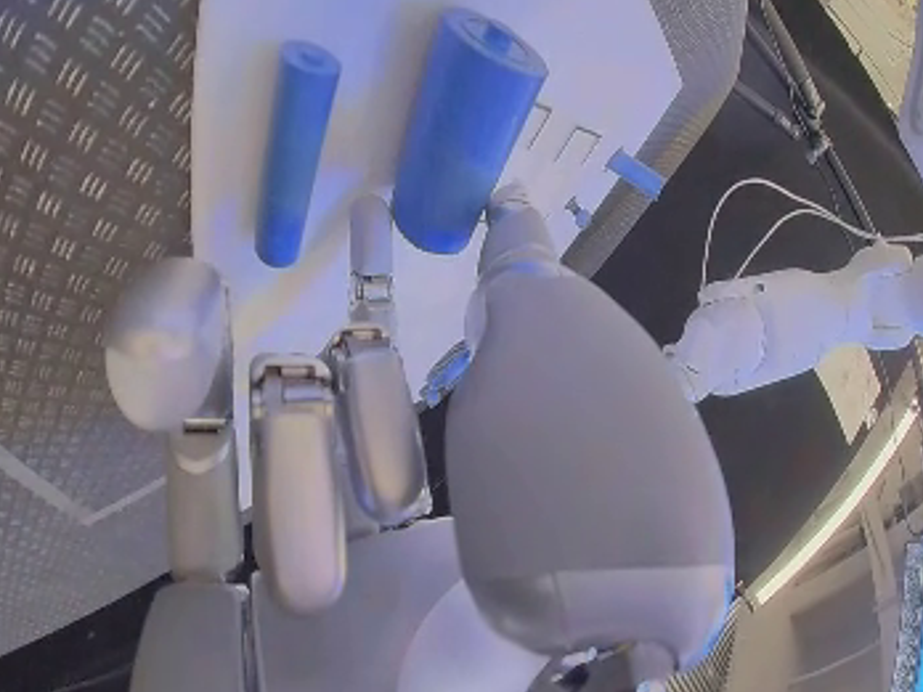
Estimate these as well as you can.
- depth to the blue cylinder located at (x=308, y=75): 6.5 cm.
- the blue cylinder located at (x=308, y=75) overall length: 5.0 cm.
